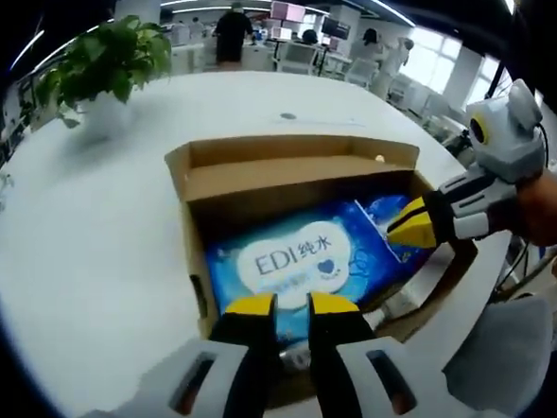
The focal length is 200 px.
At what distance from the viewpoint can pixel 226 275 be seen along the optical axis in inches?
6.54

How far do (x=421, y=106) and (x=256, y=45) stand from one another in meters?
3.848

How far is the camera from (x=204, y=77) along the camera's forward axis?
26.89 inches

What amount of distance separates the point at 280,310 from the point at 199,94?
0.647 metres

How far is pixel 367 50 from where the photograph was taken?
2155mm

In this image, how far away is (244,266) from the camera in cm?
17.3

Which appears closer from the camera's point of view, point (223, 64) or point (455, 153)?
point (455, 153)

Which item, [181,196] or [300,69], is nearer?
[181,196]

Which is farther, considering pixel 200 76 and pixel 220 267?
pixel 200 76

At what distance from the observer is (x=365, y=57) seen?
2267mm

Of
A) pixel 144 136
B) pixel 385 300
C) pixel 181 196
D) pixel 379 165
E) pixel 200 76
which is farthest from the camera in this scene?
pixel 200 76

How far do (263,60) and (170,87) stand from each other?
237.8 cm

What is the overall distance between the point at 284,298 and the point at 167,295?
123 millimetres

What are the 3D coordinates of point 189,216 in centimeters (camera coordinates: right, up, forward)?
(-6.8, -0.6, 14.3)

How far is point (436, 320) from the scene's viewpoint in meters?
0.174

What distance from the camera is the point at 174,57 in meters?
1.863

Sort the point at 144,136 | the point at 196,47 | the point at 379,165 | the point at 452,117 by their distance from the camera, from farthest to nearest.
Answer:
the point at 452,117 → the point at 196,47 → the point at 144,136 → the point at 379,165

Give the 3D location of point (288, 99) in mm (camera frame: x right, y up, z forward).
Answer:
(28, 345, 564)

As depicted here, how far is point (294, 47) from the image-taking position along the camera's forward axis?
187.7cm

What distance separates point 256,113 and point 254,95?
15.0 centimetres

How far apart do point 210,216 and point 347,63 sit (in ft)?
11.375

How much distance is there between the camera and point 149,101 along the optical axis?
48.4 centimetres

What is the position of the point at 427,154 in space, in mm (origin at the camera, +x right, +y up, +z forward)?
(487, 178, 502)
